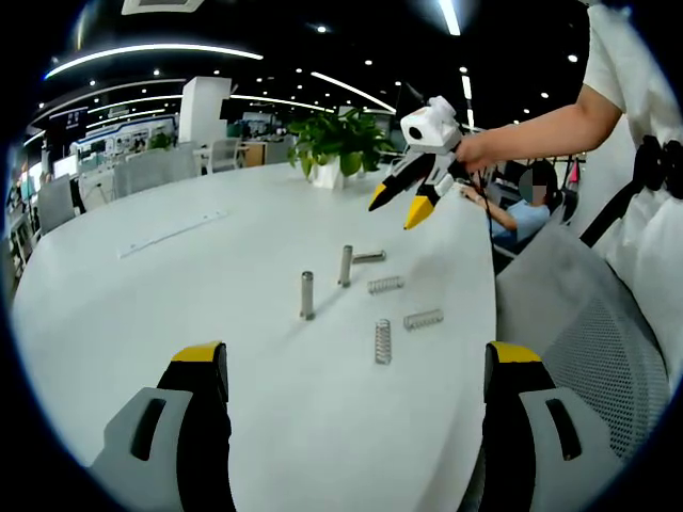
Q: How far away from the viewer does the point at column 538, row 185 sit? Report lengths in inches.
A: 33.8 inches
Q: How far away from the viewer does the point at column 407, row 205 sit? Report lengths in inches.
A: 28.6 inches
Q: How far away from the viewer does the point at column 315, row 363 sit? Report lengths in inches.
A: 7.5 inches
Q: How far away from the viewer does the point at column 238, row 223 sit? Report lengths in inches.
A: 17.3 inches
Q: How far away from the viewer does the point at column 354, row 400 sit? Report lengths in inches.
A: 6.4 inches
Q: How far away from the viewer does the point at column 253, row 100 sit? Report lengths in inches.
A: 192.7 inches
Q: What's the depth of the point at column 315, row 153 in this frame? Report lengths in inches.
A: 27.8 inches
